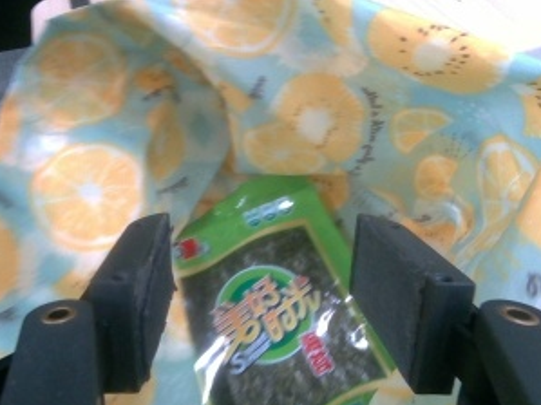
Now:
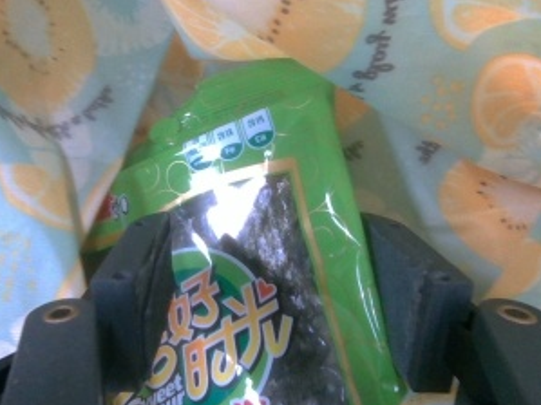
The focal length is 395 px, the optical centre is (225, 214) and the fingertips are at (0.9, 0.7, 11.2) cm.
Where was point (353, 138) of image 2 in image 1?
[337, 217]
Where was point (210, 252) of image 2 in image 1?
[267, 267]
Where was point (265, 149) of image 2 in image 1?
[289, 215]
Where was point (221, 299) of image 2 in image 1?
[279, 289]
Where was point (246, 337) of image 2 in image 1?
[298, 304]
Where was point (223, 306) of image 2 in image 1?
[281, 292]
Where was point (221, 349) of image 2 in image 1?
[286, 313]
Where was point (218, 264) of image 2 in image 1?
[273, 273]
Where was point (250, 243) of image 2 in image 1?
[287, 260]
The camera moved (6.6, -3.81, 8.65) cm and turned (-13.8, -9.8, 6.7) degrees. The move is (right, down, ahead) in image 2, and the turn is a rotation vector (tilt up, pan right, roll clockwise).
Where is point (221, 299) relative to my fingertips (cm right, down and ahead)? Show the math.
Same point in image 1: (279, 289)
Lens distortion: small
Without the rotation = (279, 289) rotated by (13.8, 9.8, -6.7) degrees = (352, 183)
Shift in x = 352 - 221 = 131 px
Pixels from centre = 352 - 225 = 127 px
Depth = (focal length * move right - pixels from centre * move ahead) / shift = (395 * 6.6 - 127 * 8.65) / 131 = (2607 - 1098.55) / 131 = 1508.45 / 131 = 11.5 cm
Right of the camera = (x - centre x) * depth / focal length = (221 - 225) * 11.5 / 395 = -0.1 cm
Down from the camera = (y - centre y) * depth / focal length = (299 - 214) * 11.5 / 395 = 2.5 cm
From the fingertips = (right, down, depth) - fingertips = (-0.1, 2.5, 11.5) - (0.9, 0.7, 11.2) = (-1.0, 1.8, 0.3) cm
Would the fingertips close on that exact spot? no
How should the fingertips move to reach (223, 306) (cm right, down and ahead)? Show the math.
Same point in image 1: (281, 292)
Lens distortion: small
Without the rotation = (281, 292) rotated by (13.8, 9.8, -6.7) degrees = (354, 186)
Shift in x = 354 - 223 = 131 px
Pixels from centre = 354 - 225 = 129 px
Depth = (focal length * move right - pixels from centre * move ahead) / shift = (395 * 6.6 - 129 * 8.65) / 131 = (2607 - 1115.85) / 131 = 1491.15 / 131 = 11.4 cm
Right of the camera = (x - centre x) * depth / focal length = (223 - 225) * 11.4 / 395 = -0.1 cm
Down from the camera = (y - centre y) * depth / focal length = (306 - 214) * 11.4 / 395 = 2.7 cm
From the fingertips = (right, down, depth) - fingertips = (-0.1, 2.7, 11.4) - (0.9, 0.7, 11.2) = (-1.0, 2.0, 0.2) cm
Would the fingertips close on that exact spot? no
